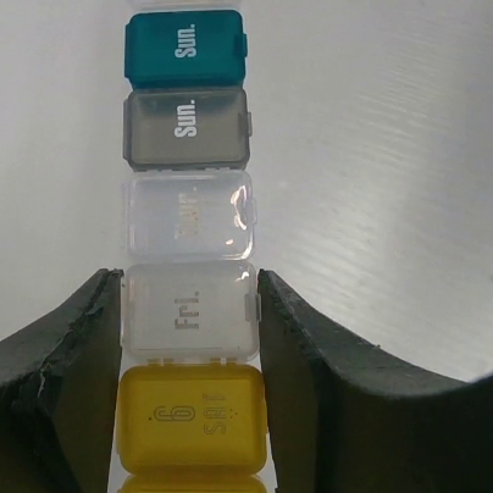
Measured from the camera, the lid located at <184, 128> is 15.0 cm away.
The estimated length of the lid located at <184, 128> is 4.0 cm.
